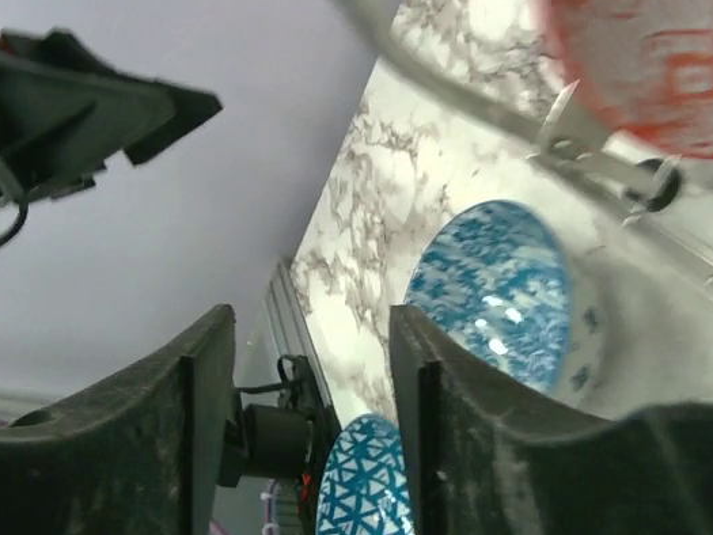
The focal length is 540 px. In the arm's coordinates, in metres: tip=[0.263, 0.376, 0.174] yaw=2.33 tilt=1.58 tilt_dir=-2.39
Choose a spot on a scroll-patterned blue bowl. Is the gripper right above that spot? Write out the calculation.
Scroll-patterned blue bowl: pixel (495, 280)
Where the gripper would land: (674, 413)
Gap right in the image: about -0.050 m
Gap up in the image: about 0.091 m
Image right, in the arm's axes = (cos(yaw), sin(yaw)) = (cos(2.33), sin(2.33)) = (-0.688, 0.725)
Image up, in the arm's axes = (-sin(yaw), cos(yaw)) = (-0.725, -0.688)
Move = gap right * image right + gap up * image up = -0.050 * (-0.688, 0.725) + 0.091 * (-0.725, -0.688) = (-0.032, -0.099) m
Goal = tip + move = (0.263, 0.376) + (-0.032, -0.099) = (0.231, 0.277) m
Length of the move = sqrt((-0.032)^2 + (-0.099)^2) = 0.104 m
Lined up (within 0.02 m)? 0.104 >= 0.02, so no
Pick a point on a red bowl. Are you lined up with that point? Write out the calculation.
Red bowl: pixel (655, 4)
Where the gripper would land: (674, 413)
Gap right in the image: about 0.092 m, ignoring height (the point only appears left of the landing spot because of the viewpoint)
Gap up in the image: about 0.094 m
Image right, in the arm's axes = (cos(yaw), sin(yaw)) = (cos(2.33), sin(2.33)) = (-0.688, 0.725)
Image up, in the arm's axes = (-sin(yaw), cos(yaw)) = (-0.725, -0.688)
Move = gap right * image right + gap up * image up = 0.092 * (-0.688, 0.725) + 0.094 * (-0.725, -0.688) = (-0.131, 0.002) m
Goal = tip + move = (0.263, 0.376) + (-0.131, 0.002) = (0.132, 0.378) m
Length of the move = sqrt((-0.131)^2 + 0.002^2) = 0.131 m
Lined up (within 0.02 m)? 0.131 >= 0.02, so no
